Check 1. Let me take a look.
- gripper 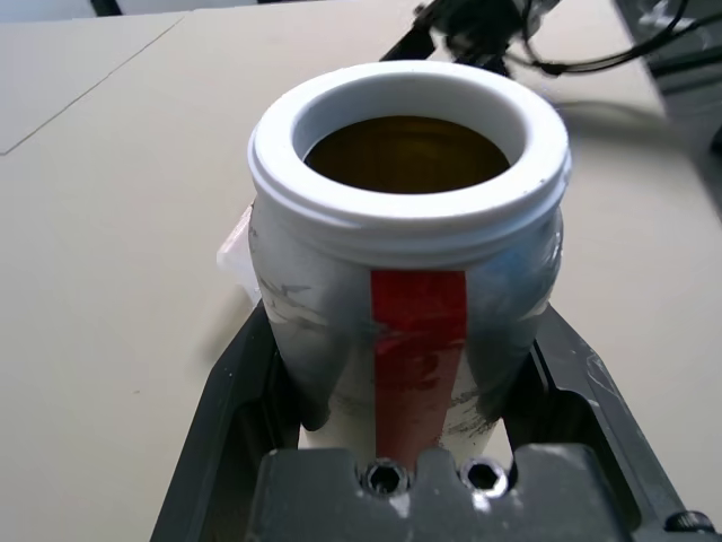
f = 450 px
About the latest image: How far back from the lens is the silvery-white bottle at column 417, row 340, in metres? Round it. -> 0.06 m
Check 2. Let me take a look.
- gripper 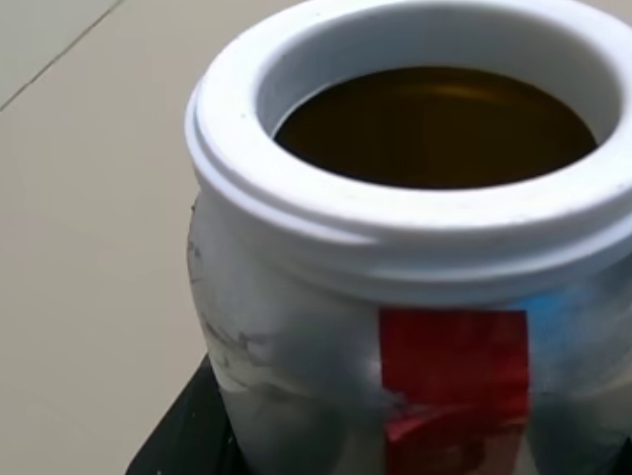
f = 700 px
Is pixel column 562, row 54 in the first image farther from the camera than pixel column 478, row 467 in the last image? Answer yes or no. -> yes
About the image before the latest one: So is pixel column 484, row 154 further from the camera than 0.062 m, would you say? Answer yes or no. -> yes
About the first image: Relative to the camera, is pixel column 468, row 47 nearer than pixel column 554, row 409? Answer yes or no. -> no
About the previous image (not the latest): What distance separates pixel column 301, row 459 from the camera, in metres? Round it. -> 0.06 m
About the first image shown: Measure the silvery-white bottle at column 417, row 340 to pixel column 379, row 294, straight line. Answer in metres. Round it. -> 0.01 m
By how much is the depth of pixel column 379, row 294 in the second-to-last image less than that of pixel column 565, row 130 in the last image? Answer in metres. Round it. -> 0.02 m
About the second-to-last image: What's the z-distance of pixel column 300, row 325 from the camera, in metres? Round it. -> 0.07 m
